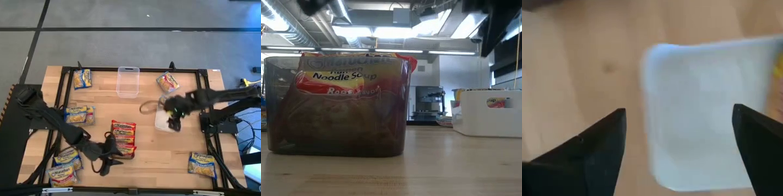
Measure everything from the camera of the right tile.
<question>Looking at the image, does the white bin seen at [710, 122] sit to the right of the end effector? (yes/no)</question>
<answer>yes</answer>
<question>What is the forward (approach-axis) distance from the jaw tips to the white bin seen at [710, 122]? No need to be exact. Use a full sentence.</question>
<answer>Along where the gripper points, the separation between its tips and the white bin seen at [710, 122] is 13 centimeters.</answer>
